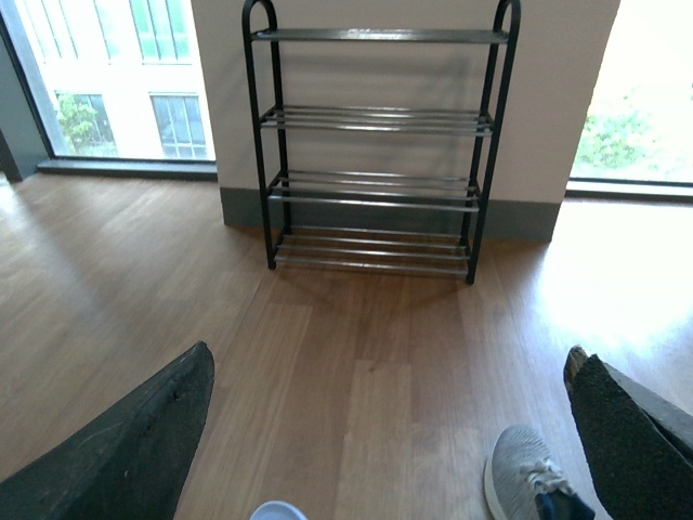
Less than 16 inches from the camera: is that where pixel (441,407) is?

No

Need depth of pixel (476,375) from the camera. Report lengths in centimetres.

75.6 centimetres

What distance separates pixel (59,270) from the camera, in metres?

1.074 metres

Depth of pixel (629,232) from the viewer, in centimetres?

116.1 centimetres

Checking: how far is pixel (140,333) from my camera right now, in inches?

34.1 inches

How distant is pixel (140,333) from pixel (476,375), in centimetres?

65.5 centimetres

